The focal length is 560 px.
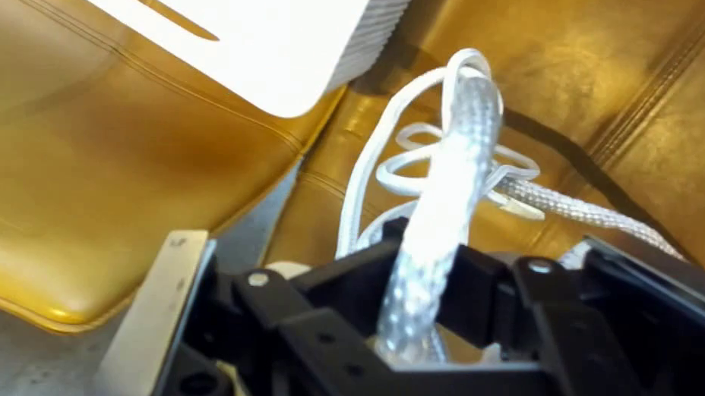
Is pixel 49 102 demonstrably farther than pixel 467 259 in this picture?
Yes

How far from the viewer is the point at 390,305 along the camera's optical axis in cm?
13.9

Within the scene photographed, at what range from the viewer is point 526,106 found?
1.540ft

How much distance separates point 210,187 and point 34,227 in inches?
5.12

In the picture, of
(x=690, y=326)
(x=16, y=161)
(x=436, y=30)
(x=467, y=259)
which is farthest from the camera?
(x=436, y=30)

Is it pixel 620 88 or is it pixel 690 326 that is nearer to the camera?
pixel 690 326

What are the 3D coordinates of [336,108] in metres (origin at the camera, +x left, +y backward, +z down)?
(0.015, -0.499, -0.081)

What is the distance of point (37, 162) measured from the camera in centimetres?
39.1

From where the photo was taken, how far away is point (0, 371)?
19.21 inches

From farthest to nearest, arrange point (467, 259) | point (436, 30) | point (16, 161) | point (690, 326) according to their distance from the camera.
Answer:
point (436, 30) → point (16, 161) → point (467, 259) → point (690, 326)

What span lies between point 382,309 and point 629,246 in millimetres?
60

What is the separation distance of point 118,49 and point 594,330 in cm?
52.3

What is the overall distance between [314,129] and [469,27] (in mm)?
154

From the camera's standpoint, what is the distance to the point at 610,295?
0.13m

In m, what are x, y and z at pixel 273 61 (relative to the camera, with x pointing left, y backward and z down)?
(0.050, -0.343, -0.085)

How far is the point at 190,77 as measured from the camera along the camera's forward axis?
0.50 m

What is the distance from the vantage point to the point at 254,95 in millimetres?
339

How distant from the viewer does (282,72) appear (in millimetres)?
336

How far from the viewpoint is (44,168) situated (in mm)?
389

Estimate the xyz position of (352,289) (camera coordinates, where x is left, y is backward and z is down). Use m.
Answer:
(0.000, -0.136, 0.022)

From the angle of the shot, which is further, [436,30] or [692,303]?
[436,30]

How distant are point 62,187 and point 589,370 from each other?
1.244 ft
